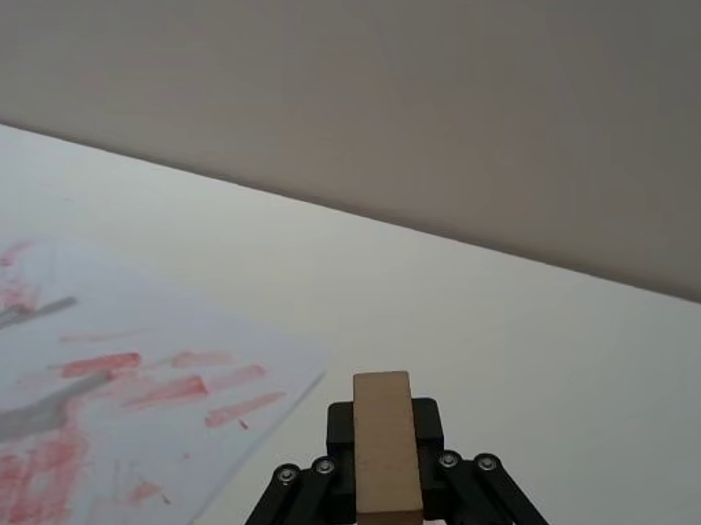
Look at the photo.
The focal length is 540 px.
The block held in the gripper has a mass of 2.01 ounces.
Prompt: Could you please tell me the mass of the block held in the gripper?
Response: The block held in the gripper has a mass of 2.01 ounces.

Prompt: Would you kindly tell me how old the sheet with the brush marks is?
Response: Sorry, I can't tell from the photo.

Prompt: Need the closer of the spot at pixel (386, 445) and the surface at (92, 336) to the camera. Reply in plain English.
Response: The spot at pixel (386, 445) is the nearer one.

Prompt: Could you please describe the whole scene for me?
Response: A gripper is holding a plain tan block above a pale, flat surface. To the left lies a white sheet covered with red and grey strokes, and a plain greyish-brown area fills the top of the view.

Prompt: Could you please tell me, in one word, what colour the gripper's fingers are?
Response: Black.

